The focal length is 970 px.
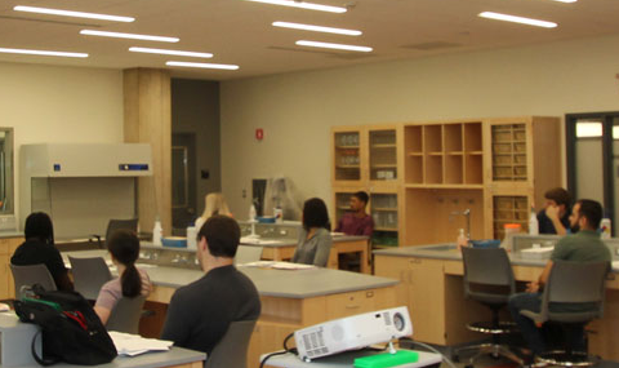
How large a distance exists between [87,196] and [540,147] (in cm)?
587

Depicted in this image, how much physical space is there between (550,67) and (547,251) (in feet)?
12.3

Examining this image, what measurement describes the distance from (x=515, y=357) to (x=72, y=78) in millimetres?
7883

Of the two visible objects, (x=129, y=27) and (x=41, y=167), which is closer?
(x=129, y=27)

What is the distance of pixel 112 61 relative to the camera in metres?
12.3

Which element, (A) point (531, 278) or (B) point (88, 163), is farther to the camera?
(B) point (88, 163)

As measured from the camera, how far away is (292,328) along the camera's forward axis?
19.8ft

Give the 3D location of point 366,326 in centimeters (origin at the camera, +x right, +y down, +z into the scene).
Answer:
(16, 40, 273)

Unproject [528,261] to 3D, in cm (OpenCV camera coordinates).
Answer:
(170, 60, 745)

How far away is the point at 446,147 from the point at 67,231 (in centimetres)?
496

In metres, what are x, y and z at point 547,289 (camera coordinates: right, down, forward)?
(1.65, 0.73, 6.62)

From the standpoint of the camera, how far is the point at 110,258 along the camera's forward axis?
28.1ft

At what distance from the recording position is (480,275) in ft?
24.2

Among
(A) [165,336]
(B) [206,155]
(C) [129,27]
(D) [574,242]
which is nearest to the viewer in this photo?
(A) [165,336]

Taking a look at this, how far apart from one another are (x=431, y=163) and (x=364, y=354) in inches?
362

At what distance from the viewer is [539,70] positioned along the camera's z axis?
11.0 m

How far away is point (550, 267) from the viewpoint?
21.7 feet

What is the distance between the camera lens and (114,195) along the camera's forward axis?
42.7 ft

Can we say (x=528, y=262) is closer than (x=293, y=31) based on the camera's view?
Yes

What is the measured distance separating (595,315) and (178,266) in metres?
3.46

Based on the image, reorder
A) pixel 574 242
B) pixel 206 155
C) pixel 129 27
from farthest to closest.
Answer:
pixel 206 155 → pixel 129 27 → pixel 574 242

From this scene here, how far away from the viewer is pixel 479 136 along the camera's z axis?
37.5 ft

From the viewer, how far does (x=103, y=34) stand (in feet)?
32.5
